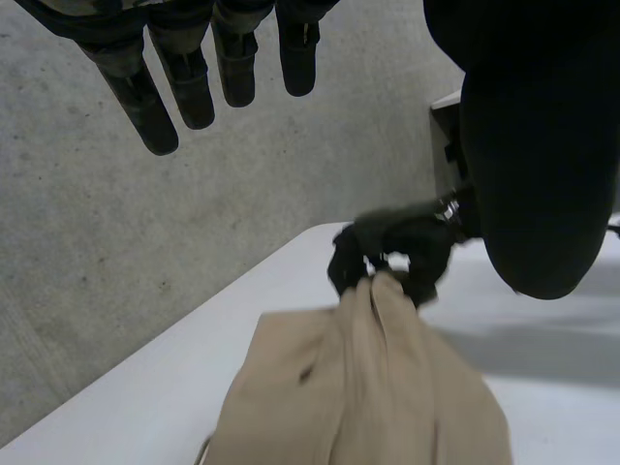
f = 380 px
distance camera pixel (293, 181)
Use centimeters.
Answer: I'd estimate 98.4 centimetres.
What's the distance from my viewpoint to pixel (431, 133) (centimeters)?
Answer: Roughly 169.5 centimetres.
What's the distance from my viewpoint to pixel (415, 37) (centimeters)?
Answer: Its depth is about 159.2 centimetres.
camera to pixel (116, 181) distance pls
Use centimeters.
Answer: Around 64.5 centimetres.
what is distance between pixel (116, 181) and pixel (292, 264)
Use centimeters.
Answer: I'd say 36.1 centimetres.
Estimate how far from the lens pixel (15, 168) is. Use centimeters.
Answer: I'd estimate 53.8 centimetres.
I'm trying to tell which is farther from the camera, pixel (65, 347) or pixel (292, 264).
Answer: Pixel (292, 264) is the more distant one.
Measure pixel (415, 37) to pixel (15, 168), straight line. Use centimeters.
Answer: Looks like 154.9 centimetres.
